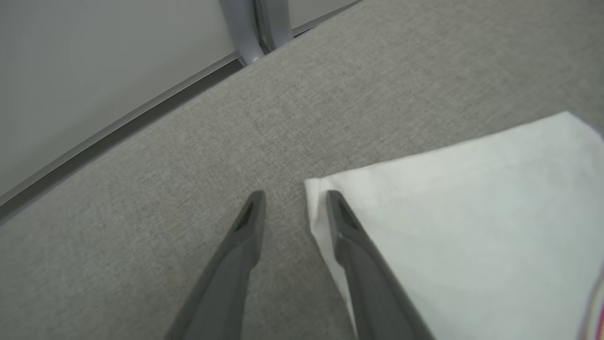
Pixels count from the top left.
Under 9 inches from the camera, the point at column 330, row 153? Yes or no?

Yes

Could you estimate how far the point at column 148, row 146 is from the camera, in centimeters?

11.9 centimeters

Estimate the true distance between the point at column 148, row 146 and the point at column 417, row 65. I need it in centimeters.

15.5 centimeters

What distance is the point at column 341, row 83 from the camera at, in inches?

5.0 inches

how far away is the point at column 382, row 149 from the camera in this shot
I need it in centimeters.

11.6 centimeters

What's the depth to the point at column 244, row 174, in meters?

0.113 meters

